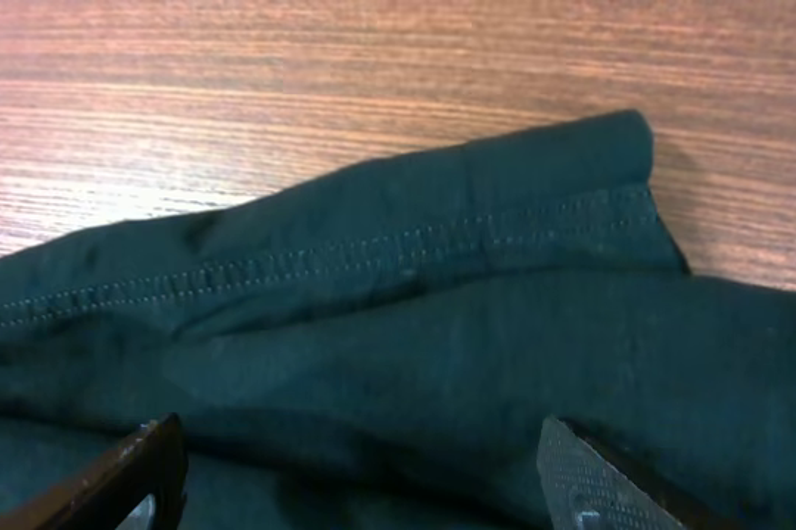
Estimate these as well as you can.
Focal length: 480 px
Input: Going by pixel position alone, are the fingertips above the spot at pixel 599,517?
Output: Yes
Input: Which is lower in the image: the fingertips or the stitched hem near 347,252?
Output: The fingertips
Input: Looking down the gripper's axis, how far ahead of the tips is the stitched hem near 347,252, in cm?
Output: Roughly 7 centimetres
